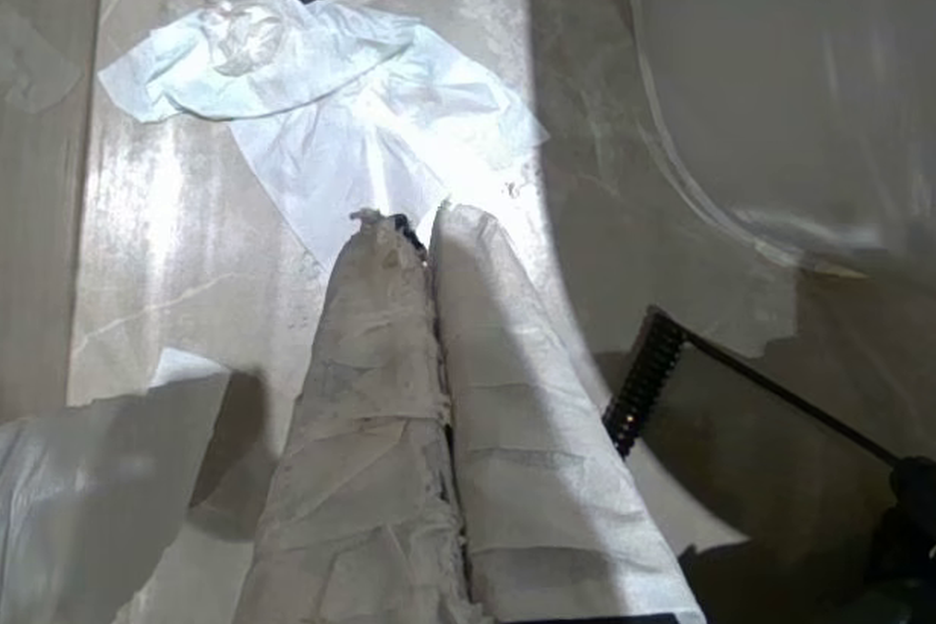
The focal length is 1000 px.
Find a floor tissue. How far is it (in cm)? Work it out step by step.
Pixel: (330, 104)
Endpoints: (266, 191), (401, 17)
Span in the image = √((401 - 266)² + (191 - 17)²) = 220 px
Real span ≈ 13.7 cm
Distance from the camera = focal length × real span / span in the image = 1000 × 13.7 / 220 = 62.3 cm
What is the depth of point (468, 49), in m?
0.622
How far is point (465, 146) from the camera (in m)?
0.619
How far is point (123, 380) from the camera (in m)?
0.618
